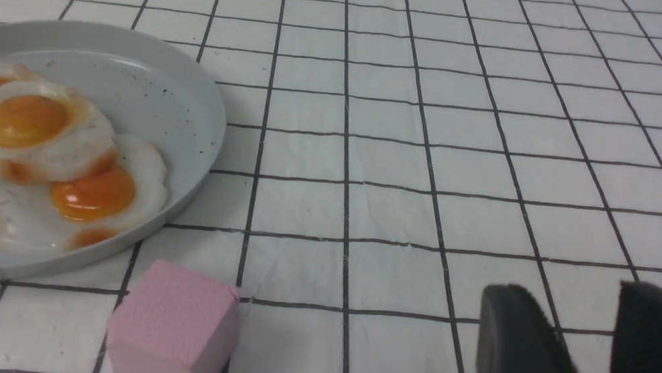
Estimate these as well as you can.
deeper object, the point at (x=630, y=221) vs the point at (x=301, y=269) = point at (x=630, y=221)
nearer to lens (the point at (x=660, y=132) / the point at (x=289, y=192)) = point at (x=289, y=192)
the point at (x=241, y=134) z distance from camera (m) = 0.34
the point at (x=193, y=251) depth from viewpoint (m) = 0.28
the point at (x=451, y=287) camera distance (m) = 0.28
